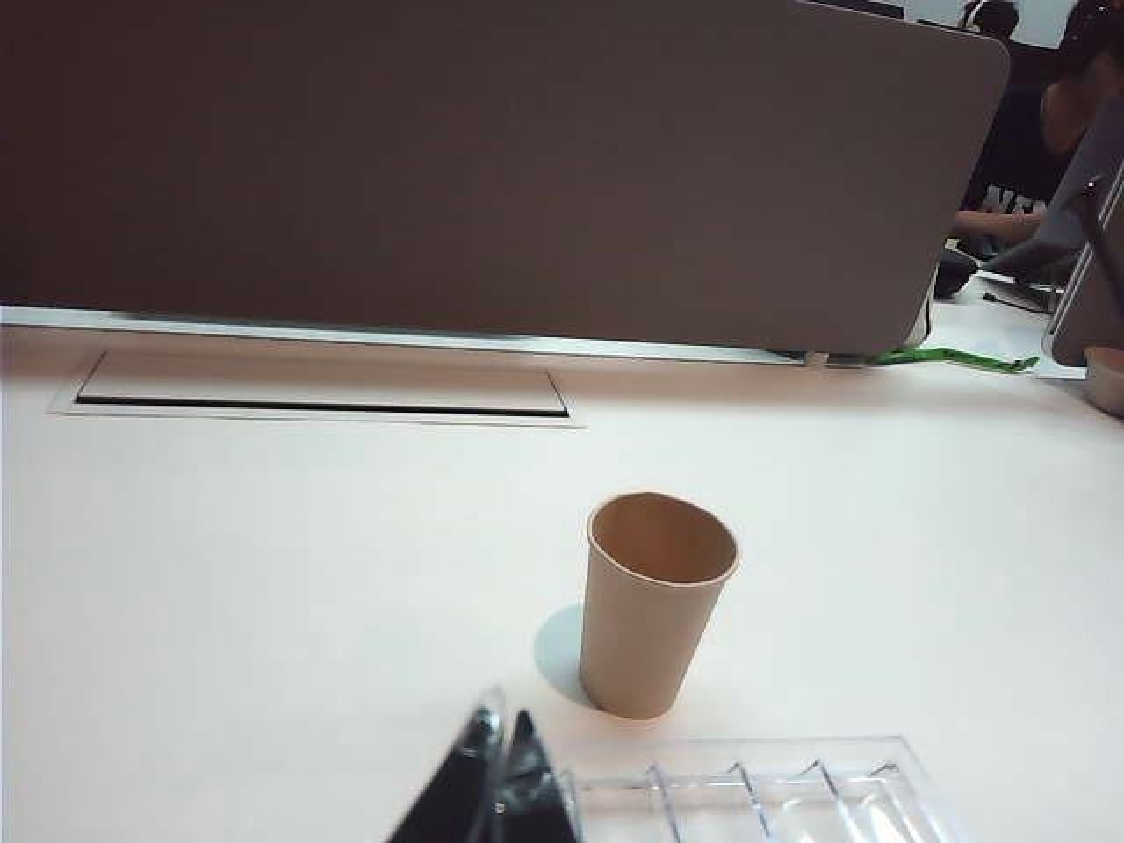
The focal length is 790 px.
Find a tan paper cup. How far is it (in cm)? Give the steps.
Position in the image: (661, 554)
Endpoints: (590, 699), (681, 501)
Size in pixels = √((681 - 590)² + (699 - 501)²) = 218 px
Physical size ≈ 10.9 cm
Depth = focal length · physical size / size in pixels = 790 · 10.9 / 218 = 39.5 cm
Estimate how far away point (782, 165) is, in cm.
74.0
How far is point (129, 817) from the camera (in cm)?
31.0
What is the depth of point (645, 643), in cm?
36.9
